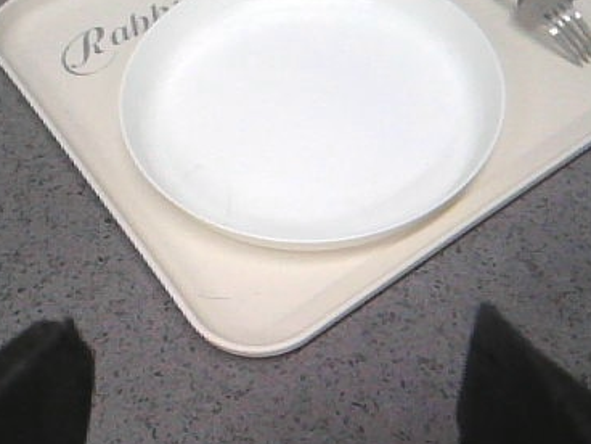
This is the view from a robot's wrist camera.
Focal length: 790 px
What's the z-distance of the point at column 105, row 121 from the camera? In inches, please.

~15.5 in

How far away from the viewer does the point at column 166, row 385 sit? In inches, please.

~12.4 in

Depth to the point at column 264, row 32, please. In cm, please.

~42.1 cm

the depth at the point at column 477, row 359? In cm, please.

~11.3 cm

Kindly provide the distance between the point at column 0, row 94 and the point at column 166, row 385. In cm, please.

~19.2 cm

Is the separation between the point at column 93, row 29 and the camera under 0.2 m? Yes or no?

no

